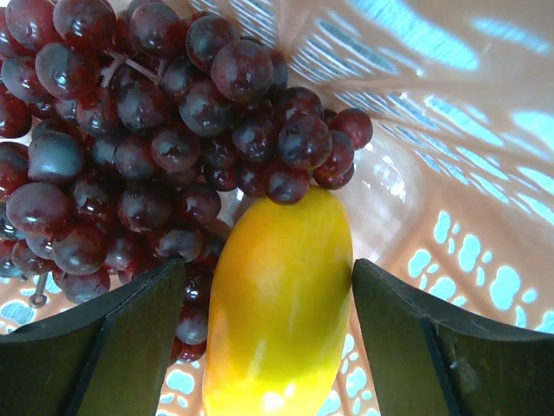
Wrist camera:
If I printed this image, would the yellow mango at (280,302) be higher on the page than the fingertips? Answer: No
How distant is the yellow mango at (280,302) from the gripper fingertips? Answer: Roughly 3.2 cm
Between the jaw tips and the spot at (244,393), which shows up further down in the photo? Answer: The spot at (244,393)
